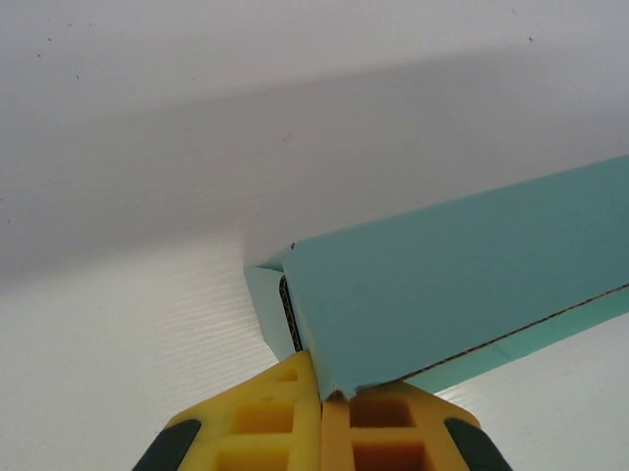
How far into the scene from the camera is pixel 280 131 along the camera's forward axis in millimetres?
189

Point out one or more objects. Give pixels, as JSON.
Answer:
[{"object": "paper box", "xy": [462, 275]}]

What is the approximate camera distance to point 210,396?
0.177 metres

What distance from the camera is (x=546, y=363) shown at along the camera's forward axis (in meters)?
0.218

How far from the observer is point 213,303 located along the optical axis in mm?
179

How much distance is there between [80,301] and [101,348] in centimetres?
2.3

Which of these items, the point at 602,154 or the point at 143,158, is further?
the point at 602,154

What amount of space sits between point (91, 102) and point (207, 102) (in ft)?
0.164

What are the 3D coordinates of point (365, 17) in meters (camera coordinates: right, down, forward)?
(0.028, -0.115, 0.201)

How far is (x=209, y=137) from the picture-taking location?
0.593ft

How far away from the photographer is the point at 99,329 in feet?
0.548

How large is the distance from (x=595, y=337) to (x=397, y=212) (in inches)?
5.72

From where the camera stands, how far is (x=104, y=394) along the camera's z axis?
0.166m

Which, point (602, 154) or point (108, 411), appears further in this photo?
point (602, 154)

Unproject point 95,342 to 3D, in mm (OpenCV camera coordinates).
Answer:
(-94, 47, 167)

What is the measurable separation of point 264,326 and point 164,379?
0.168ft

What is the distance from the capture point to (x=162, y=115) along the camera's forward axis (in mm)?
176
